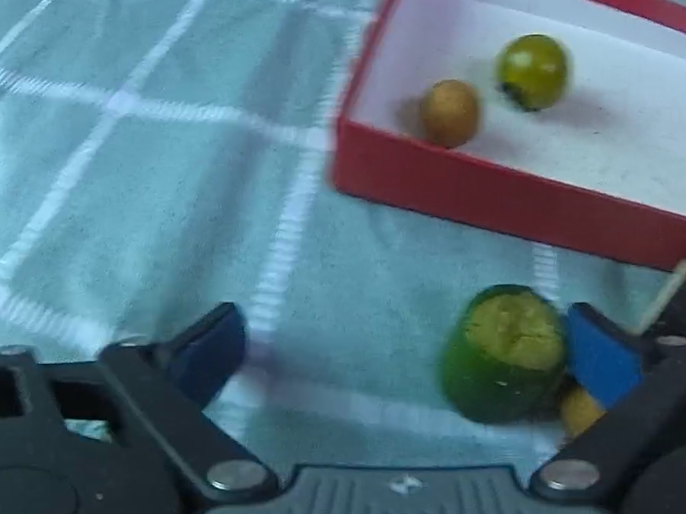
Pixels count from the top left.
Which half of the photo would a careless crop have to discard to lose the small brown fruit at (450, 113), right or left? -> Right
Would turning the camera right reduce the error in centring the red box at (612, 226)? -> Yes
